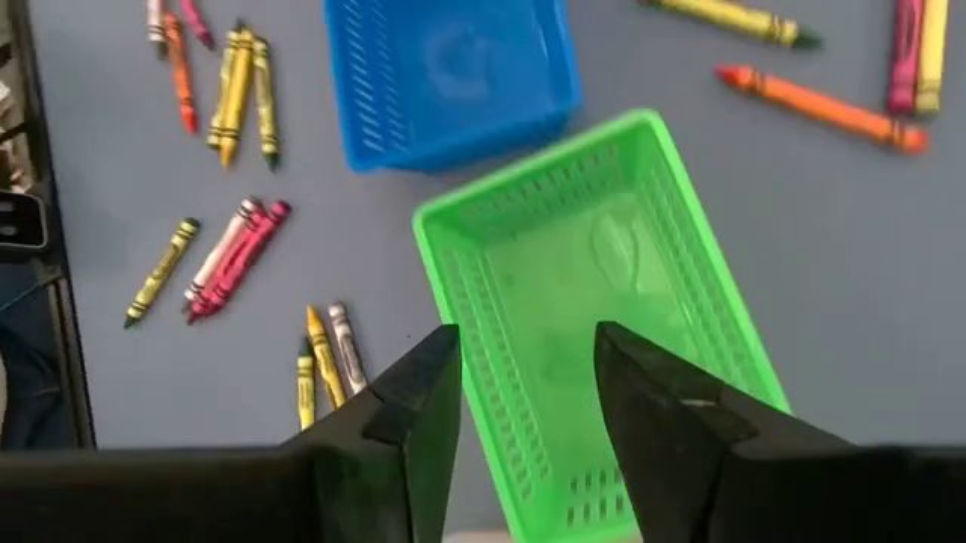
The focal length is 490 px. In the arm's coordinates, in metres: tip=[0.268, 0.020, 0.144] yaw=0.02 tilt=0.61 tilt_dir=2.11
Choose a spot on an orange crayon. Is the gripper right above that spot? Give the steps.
Orange crayon: pixel (897, 134)
Going straight down, the gripper lands at: (598, 352)
Gap right in the picture: about 0.130 m
Gap up in the picture: about 0.092 m
Picture right, in the arm's axes = (cos(yaw), sin(yaw)) = (cos(0.02), sin(0.02)) = (1.000, 0.020)
Picture up, in the arm's axes = (-sin(yaw), cos(yaw)) = (-0.020, 1.000)
Move = gap right * picture right + gap up * picture up = 0.130 * (1.000, 0.020) + 0.092 * (-0.020, 1.000) = (0.128, 0.095) m
New position = tip + move = (0.268, 0.020) + (0.128, 0.095) = (0.396, 0.115) m
Length of the move = sqrt(0.128^2 + 0.095^2) = 0.159 m
Lined up (within 0.02 m)? 0.159 >= 0.02, so no
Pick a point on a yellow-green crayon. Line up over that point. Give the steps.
Yellow-green crayon: pixel (189, 225)
Going straight down, the gripper lands at: (598, 352)
Gap right in the picture: about -0.260 m
Gap up in the picture: about 0.081 m
Picture right, in the arm's axes = (cos(yaw), sin(yaw)) = (cos(0.02), sin(0.02)) = (1.000, 0.020)
Picture up, in the arm's axes = (-sin(yaw), cos(yaw)) = (-0.020, 1.000)
Move = gap right * picture right + gap up * picture up = -0.260 * (1.000, 0.020) + 0.081 * (-0.020, 1.000) = (-0.262, 0.076) m
New position = tip + move = (0.268, 0.020) + (-0.262, 0.076) = (0.006, 0.096) m
Length of the move = sqrt((-0.262)^2 + 0.076^2) = 0.273 m
Lined up before moving (within 0.02 m)? 0.273 >= 0.02, so no
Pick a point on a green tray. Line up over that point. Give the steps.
Green tray: pixel (568, 243)
Going straight down, the gripper lands at: (598, 352)
Gap right in the picture: about -0.013 m
Gap up in the picture: about 0.055 m
Picture right, in the arm's axes = (cos(yaw), sin(yaw)) = (cos(0.02), sin(0.02)) = (1.000, 0.020)
Picture up, in the arm's axes = (-sin(yaw), cos(yaw)) = (-0.020, 1.000)
Move = gap right * picture right + gap up * picture up = -0.013 * (1.000, 0.020) + 0.055 * (-0.020, 1.000) = (-0.014, 0.055) m
New position = tip + move = (0.268, 0.020) + (-0.014, 0.055) = (0.254, 0.075) m
Length of the move = sqrt((-0.014)^2 + 0.055^2) = 0.057 m
Lined up before moving (within 0.02 m)? 0.057 >= 0.02, so no
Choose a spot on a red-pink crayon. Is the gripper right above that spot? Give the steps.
Red-pink crayon: pixel (900, 104)
Going straight down, the gripper lands at: (598, 352)
Gap right in the picture: about 0.132 m
Gap up in the picture: about 0.106 m
Picture right, in the arm's axes = (cos(yaw), sin(yaw)) = (cos(0.02), sin(0.02)) = (1.000, 0.020)
Picture up, in the arm's axes = (-sin(yaw), cos(yaw)) = (-0.020, 1.000)
Move = gap right * picture right + gap up * picture up = 0.132 * (1.000, 0.020) + 0.106 * (-0.020, 1.000) = (0.130, 0.109) m
New position = tip + move = (0.268, 0.020) + (0.130, 0.109) = (0.398, 0.129) m
Length of the move = sqrt(0.130^2 + 0.109^2) = 0.170 m
Lined up (within 0.02 m)? 0.170 >= 0.02, so no
